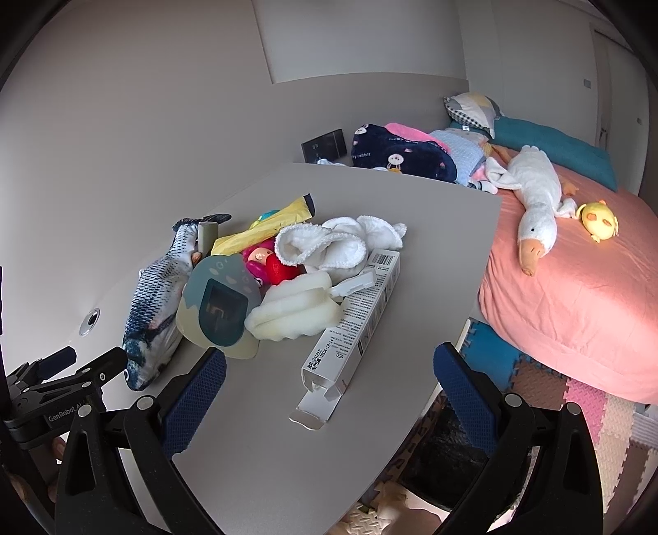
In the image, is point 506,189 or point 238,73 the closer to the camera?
point 238,73

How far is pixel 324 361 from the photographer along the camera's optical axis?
0.169 m

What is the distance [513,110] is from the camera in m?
1.665

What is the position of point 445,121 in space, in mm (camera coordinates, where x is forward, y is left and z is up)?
(1401, -820, 1095)

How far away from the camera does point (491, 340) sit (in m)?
0.900

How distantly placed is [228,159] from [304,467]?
0.540 metres

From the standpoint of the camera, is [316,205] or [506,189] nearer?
[316,205]

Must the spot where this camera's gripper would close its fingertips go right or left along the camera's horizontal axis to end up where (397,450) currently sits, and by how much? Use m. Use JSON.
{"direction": "right", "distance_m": 0.045}

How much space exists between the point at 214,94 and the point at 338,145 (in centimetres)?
41.2

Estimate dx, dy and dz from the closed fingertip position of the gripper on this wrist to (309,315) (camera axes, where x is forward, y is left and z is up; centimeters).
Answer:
(5.8, 1.6, 0.7)

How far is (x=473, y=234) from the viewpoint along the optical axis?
0.915ft

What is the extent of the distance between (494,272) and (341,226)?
683 mm

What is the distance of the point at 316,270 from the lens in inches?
8.19

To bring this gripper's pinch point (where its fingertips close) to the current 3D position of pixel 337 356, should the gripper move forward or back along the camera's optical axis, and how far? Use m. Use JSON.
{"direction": "forward", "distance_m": 0.041}

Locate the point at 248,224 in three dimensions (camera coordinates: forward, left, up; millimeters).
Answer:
(393, 132, 86)

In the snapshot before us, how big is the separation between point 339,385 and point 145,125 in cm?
50.0

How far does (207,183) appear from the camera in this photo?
45.1cm

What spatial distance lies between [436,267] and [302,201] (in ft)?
0.533

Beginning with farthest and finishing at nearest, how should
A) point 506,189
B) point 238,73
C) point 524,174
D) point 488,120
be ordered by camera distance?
1. point 488,120
2. point 506,189
3. point 524,174
4. point 238,73

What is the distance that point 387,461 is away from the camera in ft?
0.434

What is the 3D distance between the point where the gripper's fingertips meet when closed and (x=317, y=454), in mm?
88

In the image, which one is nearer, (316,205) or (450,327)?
(450,327)

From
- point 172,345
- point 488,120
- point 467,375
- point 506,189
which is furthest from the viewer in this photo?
point 488,120

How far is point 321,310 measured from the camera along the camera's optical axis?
184mm

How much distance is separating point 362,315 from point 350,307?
1.2cm

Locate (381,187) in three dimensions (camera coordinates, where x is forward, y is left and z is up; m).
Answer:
(0.405, -0.089, 0.152)

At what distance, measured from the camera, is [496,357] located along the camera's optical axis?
838mm
